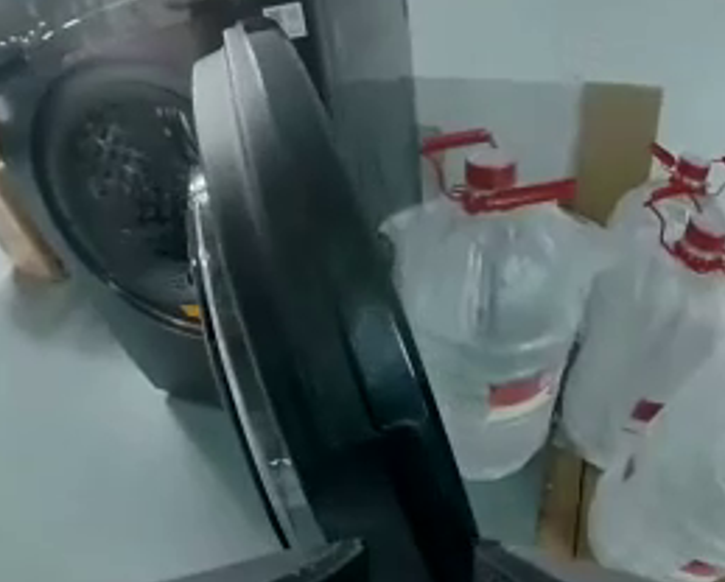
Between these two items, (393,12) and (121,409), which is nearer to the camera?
(393,12)

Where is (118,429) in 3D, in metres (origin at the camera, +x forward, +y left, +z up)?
(0.939, 0.596, -0.323)

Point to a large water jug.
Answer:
[491,317]

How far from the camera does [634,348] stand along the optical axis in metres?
0.548

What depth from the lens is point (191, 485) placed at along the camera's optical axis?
81.1cm

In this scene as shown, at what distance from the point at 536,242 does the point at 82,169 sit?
0.641 metres

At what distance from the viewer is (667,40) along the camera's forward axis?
77.3cm

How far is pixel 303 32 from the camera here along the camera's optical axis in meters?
0.372

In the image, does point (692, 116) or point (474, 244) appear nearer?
point (474, 244)

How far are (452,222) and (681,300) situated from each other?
1.098 feet

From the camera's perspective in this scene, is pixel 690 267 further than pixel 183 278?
No

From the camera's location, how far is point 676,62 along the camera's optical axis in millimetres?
794

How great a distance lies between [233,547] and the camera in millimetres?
706

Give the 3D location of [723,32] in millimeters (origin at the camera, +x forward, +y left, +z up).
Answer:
(697, -809, 630)

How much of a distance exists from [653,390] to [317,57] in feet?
2.065

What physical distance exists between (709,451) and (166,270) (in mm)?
832

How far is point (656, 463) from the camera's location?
44.0 cm

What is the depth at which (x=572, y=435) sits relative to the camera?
746mm
